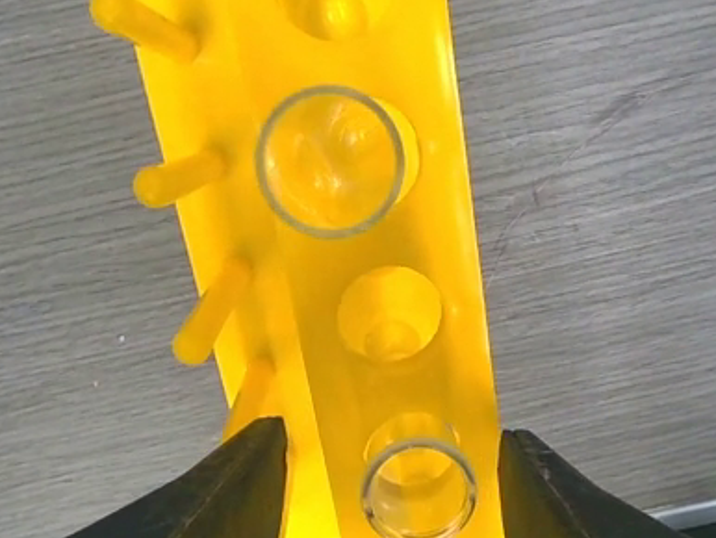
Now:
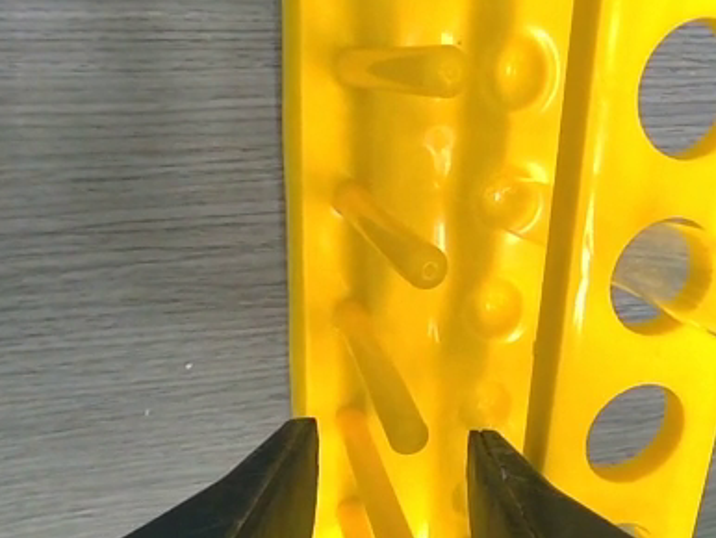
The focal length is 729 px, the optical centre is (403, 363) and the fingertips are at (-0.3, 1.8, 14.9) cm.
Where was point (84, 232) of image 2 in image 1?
[10, 232]
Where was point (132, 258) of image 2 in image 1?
[53, 249]
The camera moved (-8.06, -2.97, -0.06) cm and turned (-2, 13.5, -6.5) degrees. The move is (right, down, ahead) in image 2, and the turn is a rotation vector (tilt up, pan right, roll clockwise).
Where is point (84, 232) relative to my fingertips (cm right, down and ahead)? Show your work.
Same point in image 1: (10, 232)
Lens distortion: small
With the camera's turn undone = (10, 232) rotated by (2, -13.5, 6.5) degrees = (-230, 117)
Disparity in x = -230 − 84 = -314 px
Pixels from centre = -230 − 403 = -633 px
Depth = (focal length × move right − pixels from centre × move ahead) ÷ disparity = (729 × (-8.06) − (-633) × (-0.06)) ÷ (-314) = (-5875.74 − 37.98) ÷ (-314) = -5913.72 ÷ (-314) = 18.8 cm
Right of the camera = (x − centre x) × depth ÷ focal length = (84 − 403) × 18.8 ÷ 729 = -8.2 cm
Down from the camera = (y − centre y) × depth ÷ focal length = (232 − 363) × 18.8 ÷ 729 = -3.4 cm
From the fingertips = (right, down, depth) − fingertips = (-8.2, -3.4, 18.8) − (-0.3, 1.8, 14.9) = (-7.9, -5.2, 3.9) cm
Between the fingers? no
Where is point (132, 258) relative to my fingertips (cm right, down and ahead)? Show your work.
Same point in image 1: (53, 249)
Lens distortion: small
With the camera's turn undone = (53, 249) rotated by (2, -13.5, 6.5) degrees = (-173, 146)
Disparity in x = -173 − 132 = -305 px
Pixels from centre = -173 − 403 = -576 px
Depth = (focal length × move right − pixels from centre × move ahead) ÷ disparity = (729 × (-8.06) − (-576) × (-0.06)) ÷ (-305) = (-5875.74 − 34.56) ÷ (-305) = -5910.3 ÷ (-305) = 19.4 cm
Right of the camera = (x − centre x) × depth ÷ focal length = (132 − 403) × 19.4 ÷ 729 = -7.2 cm
Down from the camera = (y − centre y) × depth ÷ focal length = (258 − 363) × 19.4 ÷ 729 = -2.8 cm
From the fingertips = (right, down, depth) − fingertips = (-7.2, -2.8, 19.4) − (-0.3, 1.8, 14.9) = (-6.9, -4.6, 4.5) cm
Between the fingers? no
